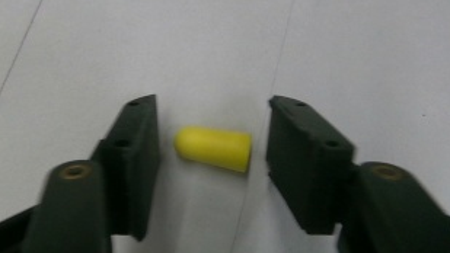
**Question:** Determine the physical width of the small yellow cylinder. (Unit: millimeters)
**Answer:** 11 mm

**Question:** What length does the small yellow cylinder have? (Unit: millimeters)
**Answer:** 24 mm

